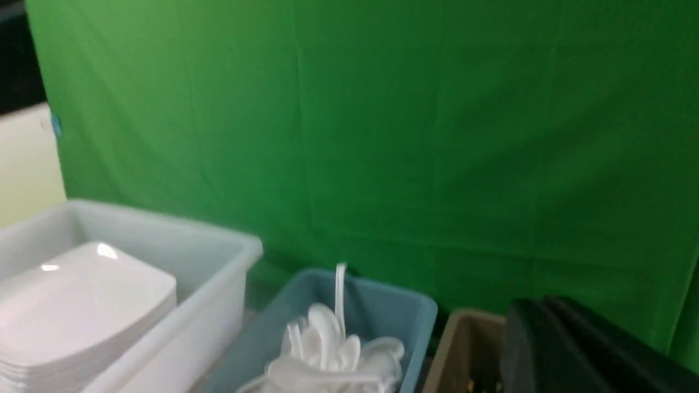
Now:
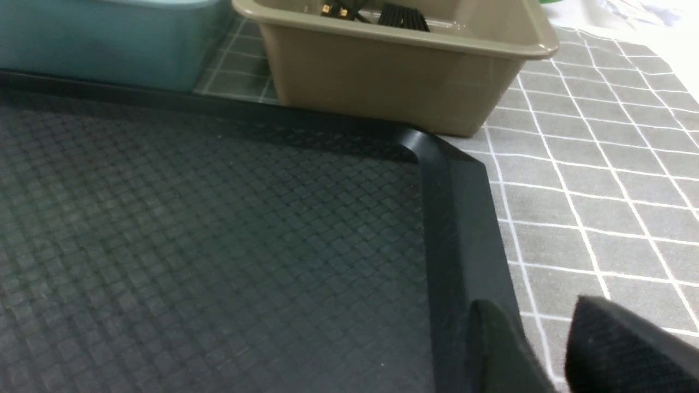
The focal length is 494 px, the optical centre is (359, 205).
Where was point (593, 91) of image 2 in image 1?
out of view
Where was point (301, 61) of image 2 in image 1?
out of view
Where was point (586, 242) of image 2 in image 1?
out of view
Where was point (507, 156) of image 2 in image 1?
out of view
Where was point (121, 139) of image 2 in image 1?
out of view
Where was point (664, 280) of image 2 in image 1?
out of view
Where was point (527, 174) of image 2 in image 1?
out of view
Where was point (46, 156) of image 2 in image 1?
out of view
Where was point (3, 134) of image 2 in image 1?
out of view
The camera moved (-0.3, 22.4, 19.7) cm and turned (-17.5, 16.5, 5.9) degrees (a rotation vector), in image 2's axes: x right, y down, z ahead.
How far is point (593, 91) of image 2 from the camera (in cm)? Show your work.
In image 1: out of view, so can't triangulate
Depth ≈ 49.6 cm
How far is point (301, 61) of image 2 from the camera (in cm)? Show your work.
In image 1: out of view, so can't triangulate
Depth ≈ 36.1 cm
